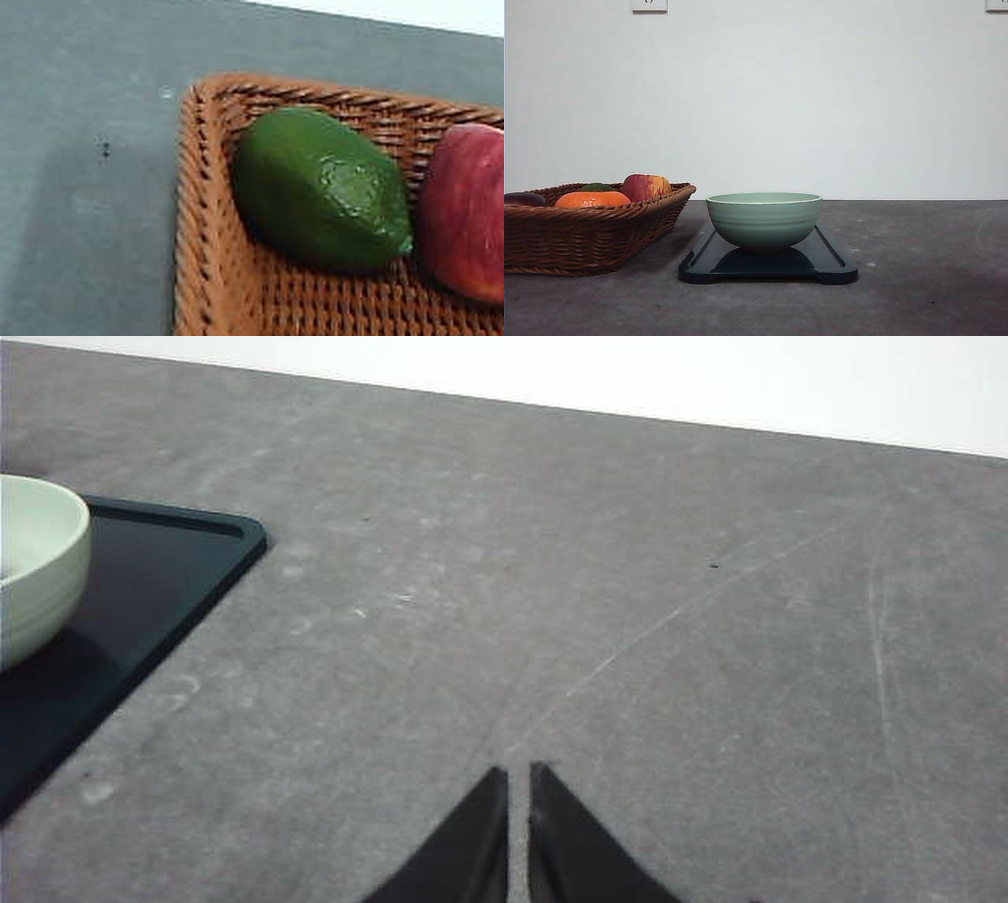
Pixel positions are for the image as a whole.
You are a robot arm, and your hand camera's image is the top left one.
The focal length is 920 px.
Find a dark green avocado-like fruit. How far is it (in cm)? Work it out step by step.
Position in the image: (321, 190)
Opposite edges: (239, 143), (411, 251)
Size in the image = sqrt((411 - 239)**2 + (251 - 143)**2) = 203 px
Real size ~ 8.3 cm
Depth = focal length * real size / size in the image = 920 * 8.3 / 203 = 37.6 cm
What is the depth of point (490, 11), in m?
0.741
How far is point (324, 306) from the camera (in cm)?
36.1
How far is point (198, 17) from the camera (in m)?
0.671
